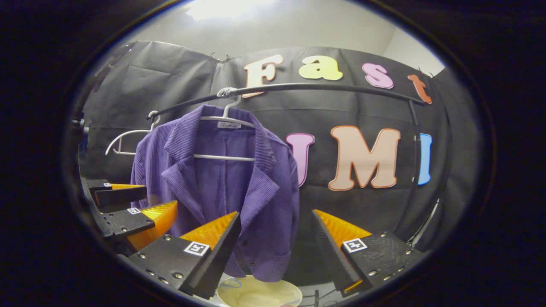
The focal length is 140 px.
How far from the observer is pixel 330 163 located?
55.4 cm

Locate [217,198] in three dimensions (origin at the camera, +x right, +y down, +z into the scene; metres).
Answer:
(-0.129, 0.108, 0.280)

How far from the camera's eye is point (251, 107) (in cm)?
69.3

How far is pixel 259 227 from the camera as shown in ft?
1.026

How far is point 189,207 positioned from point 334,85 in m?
0.414

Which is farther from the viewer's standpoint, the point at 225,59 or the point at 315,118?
the point at 225,59

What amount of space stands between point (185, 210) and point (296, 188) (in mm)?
293

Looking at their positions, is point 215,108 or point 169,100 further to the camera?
point 169,100

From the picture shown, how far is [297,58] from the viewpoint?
25.17 inches

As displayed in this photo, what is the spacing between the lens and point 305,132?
0.592 meters

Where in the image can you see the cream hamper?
(260,294)

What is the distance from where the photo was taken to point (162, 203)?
7.61 inches

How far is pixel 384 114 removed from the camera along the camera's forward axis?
0.468m

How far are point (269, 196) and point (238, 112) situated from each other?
0.230 metres

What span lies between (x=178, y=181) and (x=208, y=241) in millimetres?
184

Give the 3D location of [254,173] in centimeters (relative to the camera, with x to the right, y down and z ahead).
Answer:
(-4.3, 4.1, 29.9)

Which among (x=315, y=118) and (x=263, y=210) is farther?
(x=315, y=118)

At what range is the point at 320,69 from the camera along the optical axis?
1.919 ft
